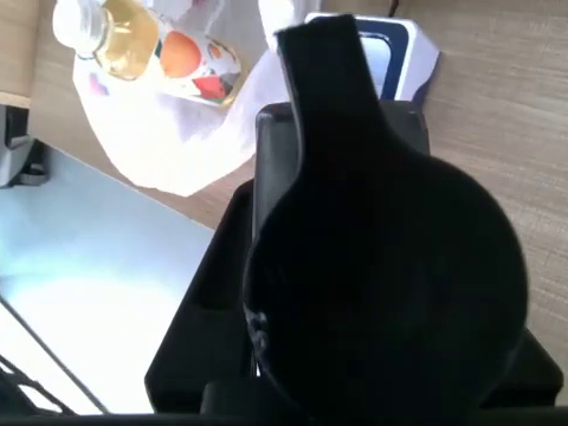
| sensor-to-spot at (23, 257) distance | 2.15 m |
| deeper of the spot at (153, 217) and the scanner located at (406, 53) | The spot at (153, 217) |
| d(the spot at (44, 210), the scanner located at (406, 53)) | 2.22 m |
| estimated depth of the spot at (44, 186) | 2.04 m |
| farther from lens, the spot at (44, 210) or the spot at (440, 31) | The spot at (44, 210) |
